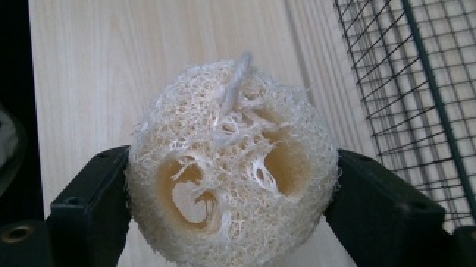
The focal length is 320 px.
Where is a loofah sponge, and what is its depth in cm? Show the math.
Location: (231, 169)
Opposite edges: (173, 260), (284, 86)
Size in pixels = √((284 - 173)² + (260 - 86)²) = 206 px
Physical size ≈ 5.3 cm
Depth = focal length × physical size / size in pixels = 320 × 5.3 / 206 = 8.2 cm
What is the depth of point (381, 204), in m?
0.072
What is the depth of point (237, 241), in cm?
7.7
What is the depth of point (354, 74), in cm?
23.8
